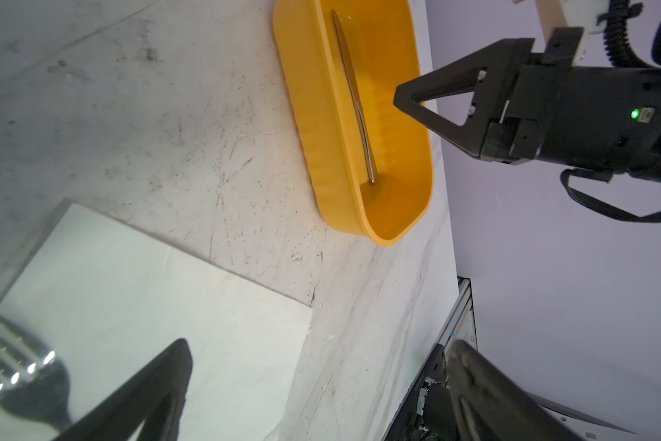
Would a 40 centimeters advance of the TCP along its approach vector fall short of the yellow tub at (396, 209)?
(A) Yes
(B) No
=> B
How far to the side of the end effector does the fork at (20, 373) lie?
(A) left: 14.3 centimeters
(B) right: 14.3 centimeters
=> A
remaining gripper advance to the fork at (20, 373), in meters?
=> 0.017 meters
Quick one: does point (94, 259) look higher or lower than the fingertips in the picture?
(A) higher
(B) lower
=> A
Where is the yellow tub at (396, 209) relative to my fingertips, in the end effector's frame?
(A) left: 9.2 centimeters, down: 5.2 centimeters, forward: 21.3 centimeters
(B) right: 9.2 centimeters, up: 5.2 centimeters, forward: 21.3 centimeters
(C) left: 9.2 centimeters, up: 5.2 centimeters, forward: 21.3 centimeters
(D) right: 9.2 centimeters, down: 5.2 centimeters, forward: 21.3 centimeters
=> D
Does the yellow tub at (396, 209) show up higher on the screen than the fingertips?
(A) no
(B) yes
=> B
